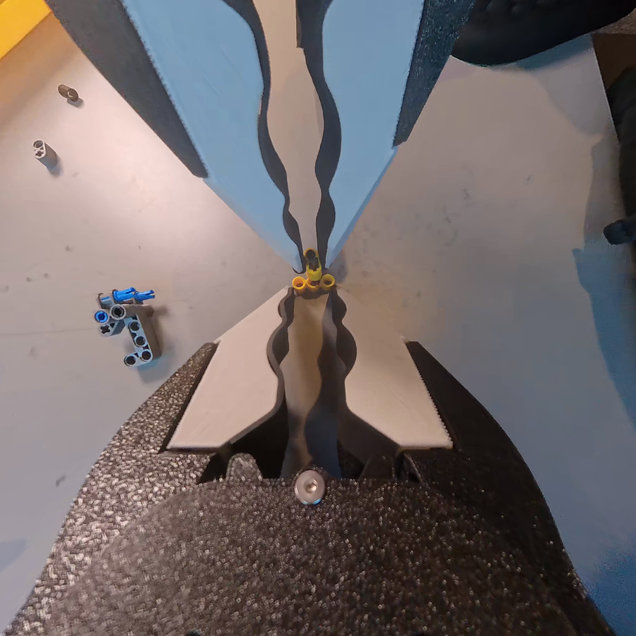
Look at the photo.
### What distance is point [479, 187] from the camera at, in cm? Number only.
17.2

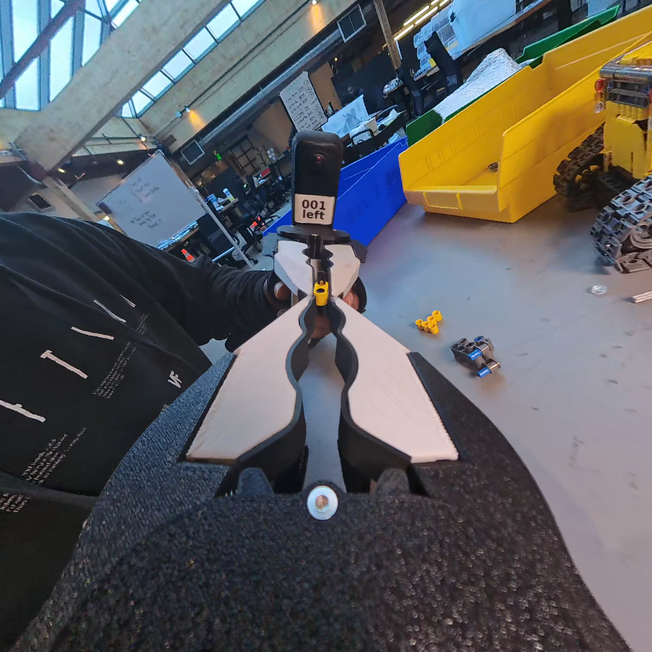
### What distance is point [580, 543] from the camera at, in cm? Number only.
12.3

